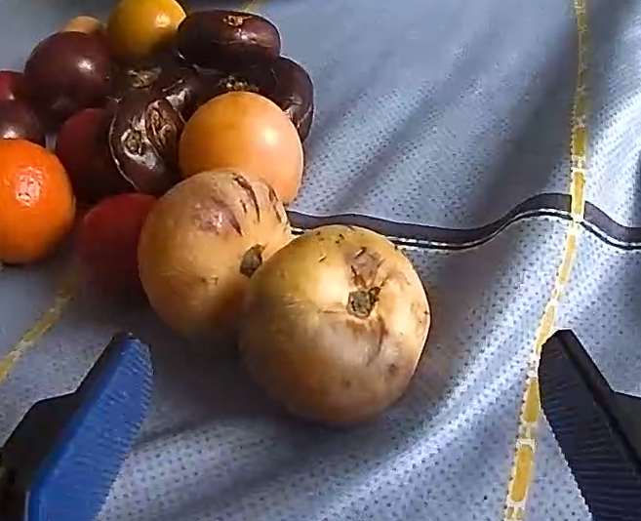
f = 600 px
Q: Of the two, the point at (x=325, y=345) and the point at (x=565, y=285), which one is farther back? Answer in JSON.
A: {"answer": "point at (x=565, y=285)"}
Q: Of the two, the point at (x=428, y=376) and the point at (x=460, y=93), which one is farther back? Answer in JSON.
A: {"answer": "point at (x=460, y=93)"}
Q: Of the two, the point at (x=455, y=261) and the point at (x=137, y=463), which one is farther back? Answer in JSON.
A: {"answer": "point at (x=455, y=261)"}
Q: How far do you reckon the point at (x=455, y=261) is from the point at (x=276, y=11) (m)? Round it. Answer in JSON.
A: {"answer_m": 0.17}
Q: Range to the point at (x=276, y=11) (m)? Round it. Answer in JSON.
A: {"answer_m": 0.27}
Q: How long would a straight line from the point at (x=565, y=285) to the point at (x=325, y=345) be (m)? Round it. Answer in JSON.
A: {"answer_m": 0.07}
